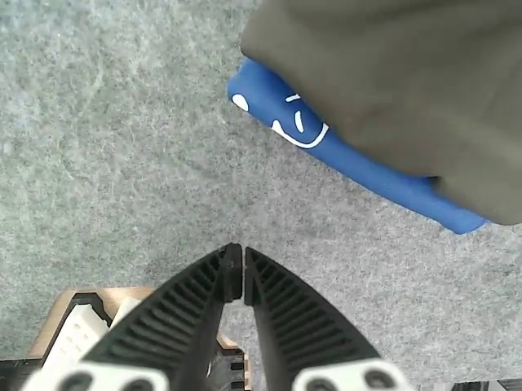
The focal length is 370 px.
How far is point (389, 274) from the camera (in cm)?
26.5
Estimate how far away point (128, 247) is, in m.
0.24
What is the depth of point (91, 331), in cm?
24.0
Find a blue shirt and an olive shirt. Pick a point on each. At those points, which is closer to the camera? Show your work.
Blue shirt: at (368, 170), depth ~ 18.1 cm
Olive shirt: at (392, 90), depth ~ 15.3 cm
Compare the depths: 15.3 < 18.1
Closer to the camera: olive shirt
